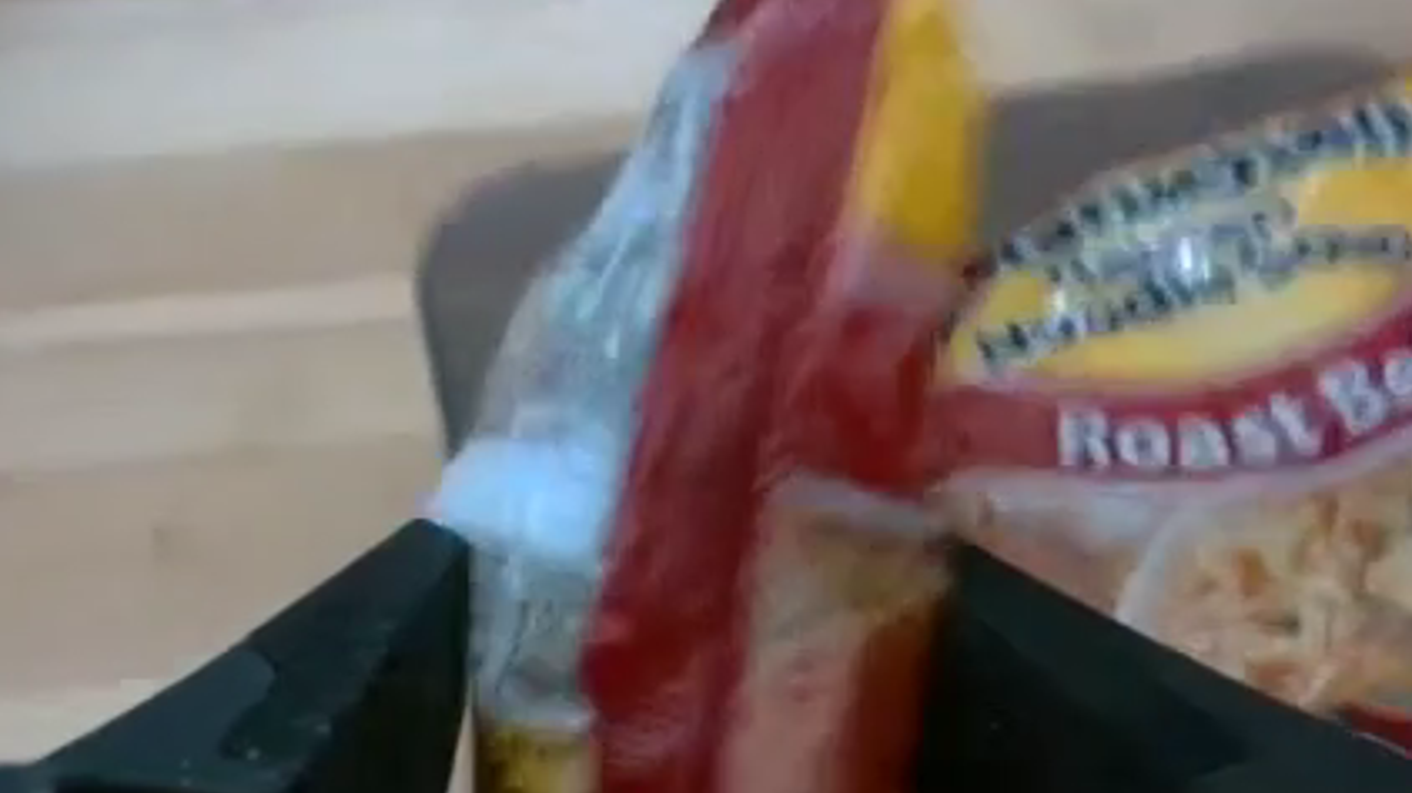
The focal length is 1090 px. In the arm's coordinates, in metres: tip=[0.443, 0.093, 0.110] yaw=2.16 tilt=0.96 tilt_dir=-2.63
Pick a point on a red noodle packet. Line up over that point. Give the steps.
Red noodle packet: pixel (721, 379)
Going straight down, the gripper lands at: (658, 543)
Gap right in the picture ≈ -0.001 m
Gap up in the picture ≈ 0.001 m
Picture right, in the arm's axes = (cos(yaw), sin(yaw)) = (cos(2.16), sin(2.16)) = (-0.556, 0.831)
Picture up, in the arm's axes = (-sin(yaw), cos(yaw)) = (-0.831, -0.556)
Move = gap right · picture right + gap up · picture up = -0.001 · (-0.556, 0.831) + 0.001 · (-0.831, -0.556) = (0.000, -0.001) m
New position = tip + move = (0.443, 0.093) + (0.000, -0.001) = (0.443, 0.092) m
Distance to move = √(0.000² + (-0.001)²) = 0.001 m
Lined up already (within 0.02 m)? 0.001 < 0.02, so yes
